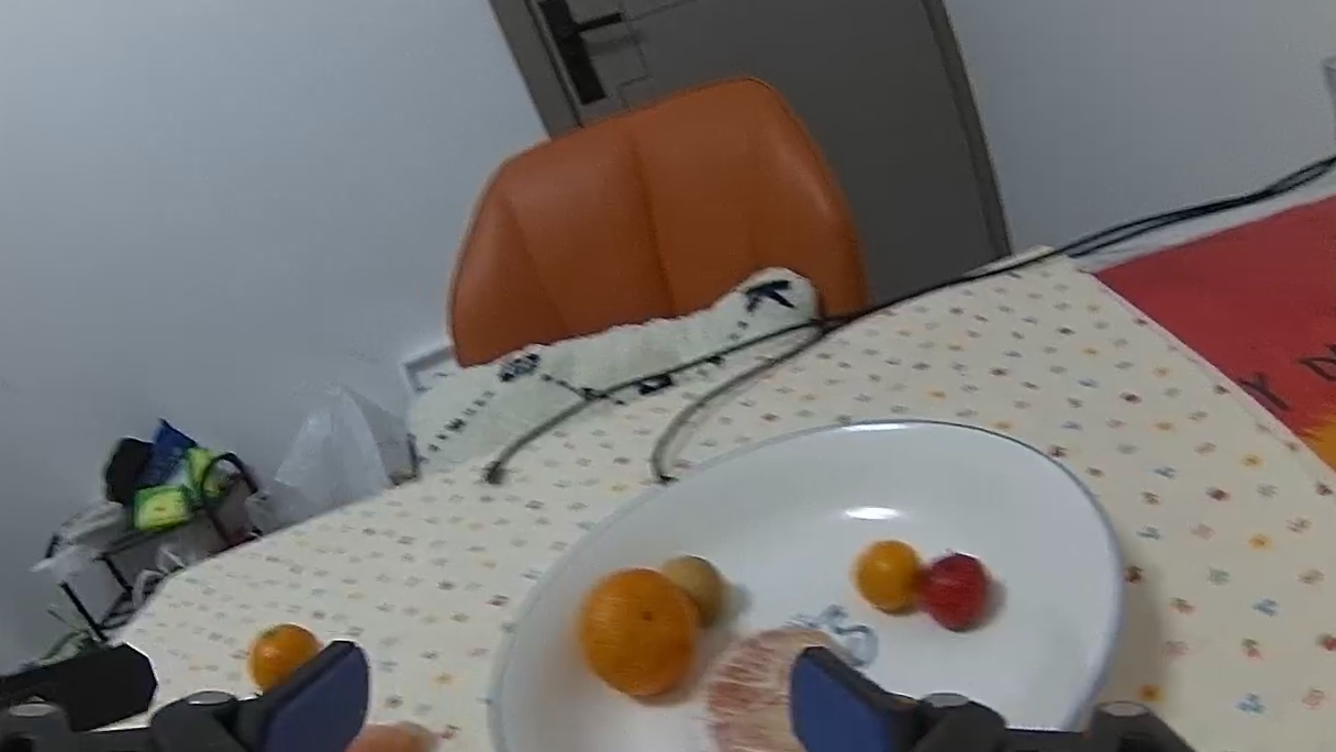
In the real world, how wide is the orange fruit? Answer in meters. Leave out the unit.

0.045

If I'm looking through this camera, how far away is the white plate? Answer in meters. Leave out the unit.

0.212

What distance separates the orange fruit from the camera? Answer in meters. Leave out the unit.

0.265

Checking: how far is the white plate at pixel (1089, 527) from the orange fruit at pixel (636, 631)? Answer in meters. Leave out the unit.

0.149

